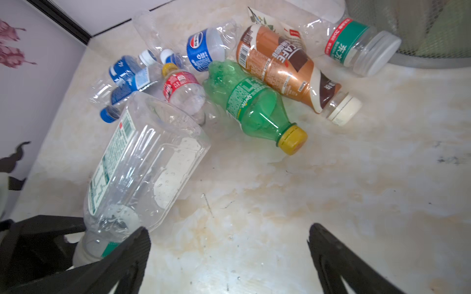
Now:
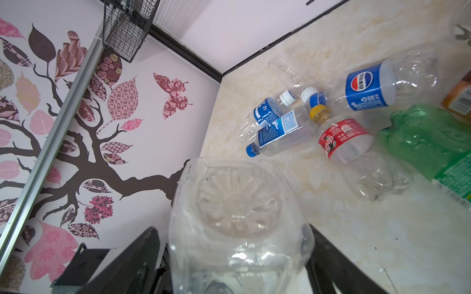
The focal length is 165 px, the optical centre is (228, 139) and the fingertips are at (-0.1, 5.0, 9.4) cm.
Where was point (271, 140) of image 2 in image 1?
[124, 97]
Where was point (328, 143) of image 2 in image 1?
[167, 92]
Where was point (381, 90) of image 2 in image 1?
[207, 47]
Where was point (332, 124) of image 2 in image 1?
[172, 75]
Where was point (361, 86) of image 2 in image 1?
[196, 43]
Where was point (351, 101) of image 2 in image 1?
[191, 58]
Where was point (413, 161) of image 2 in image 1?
[218, 101]
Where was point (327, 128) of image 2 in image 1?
[167, 78]
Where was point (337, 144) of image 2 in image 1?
[172, 91]
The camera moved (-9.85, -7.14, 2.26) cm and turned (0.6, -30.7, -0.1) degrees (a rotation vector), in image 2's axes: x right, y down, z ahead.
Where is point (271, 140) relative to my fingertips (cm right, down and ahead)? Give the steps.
In image 1: (124, 97)
Lens distortion: small
Without the rotation = (124, 97) rotated by (-0.6, 30.7, 0.1) degrees = (224, 105)
Shift in x = 224 − 271 = -47 px
Pixels from centre = 224 − 228 = -4 px
Depth = (focal length × move right − pixels from centre × move ahead) ÷ shift = (165 × (-9.85) − (-4) × 2.26) ÷ (-47) = (-1625.25 − (-9.04)) ÷ (-47) = -1616.21 ÷ (-47) = 34.4 cm
Right of the camera = (x − centre x) × depth ÷ focal length = (271 − 228) × 34.4 ÷ 165 = 9.0 cm
Down from the camera = (y − centre y) × depth ÷ focal length = (140 − 139) × 34.4 ÷ 165 = 0.2 cm
From the fingertips = (right, down, depth) − fingertips = (9.0, 0.2, 34.4) − (-0.1, 5.0, 9.4) = (9.1, -4.8, 25.0) cm
Is that point where the fingertips would close? no
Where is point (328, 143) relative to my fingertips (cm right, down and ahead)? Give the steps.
In image 1: (167, 92)
Lens distortion: small
Without the rotation = (167, 92) rotated by (-0.6, 30.7, 0.1) degrees = (258, 96)
Shift in x = 258 − 328 = -70 px
Pixels from centre = 258 − 228 = 30 px
Depth = (focal length × move right − pixels from centre × move ahead) ÷ shift = (165 × (-9.85) − 30 × 2.26) ÷ (-70) = (-1625.25 − 67.8) ÷ (-70) = -1693.05 ÷ (-70) = 24.2 cm
Right of the camera = (x − centre x) × depth ÷ focal length = (328 − 228) × 24.2 ÷ 165 = 14.7 cm
Down from the camera = (y − centre y) × depth ÷ focal length = (143 − 139) × 24.2 ÷ 165 = 0.6 cm
From the fingertips = (right, down, depth) − fingertips = (14.7, 0.6, 24.2) − (-0.1, 5.0, 9.4) = (14.8, -4.4, 14.8) cm
Is that point where the fingertips would close? no
